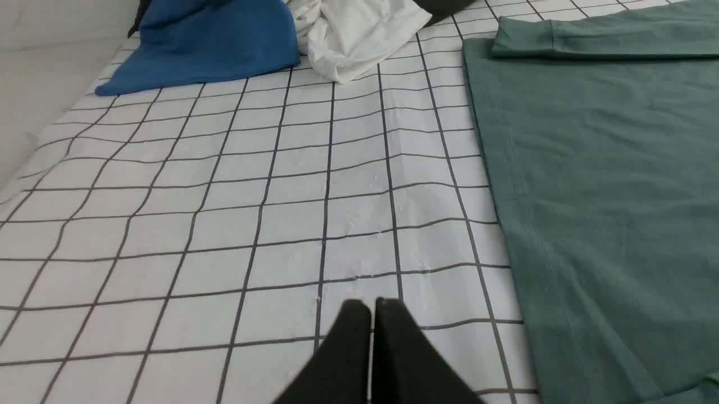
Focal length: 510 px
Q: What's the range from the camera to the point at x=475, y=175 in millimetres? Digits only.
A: 369
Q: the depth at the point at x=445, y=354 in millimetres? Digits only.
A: 256
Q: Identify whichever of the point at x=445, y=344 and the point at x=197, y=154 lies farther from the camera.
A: point at x=197, y=154
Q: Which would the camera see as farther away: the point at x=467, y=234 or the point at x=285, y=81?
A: point at x=285, y=81
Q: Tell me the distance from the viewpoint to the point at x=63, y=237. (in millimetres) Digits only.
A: 365
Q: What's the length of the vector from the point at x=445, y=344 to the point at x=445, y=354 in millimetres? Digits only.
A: 6
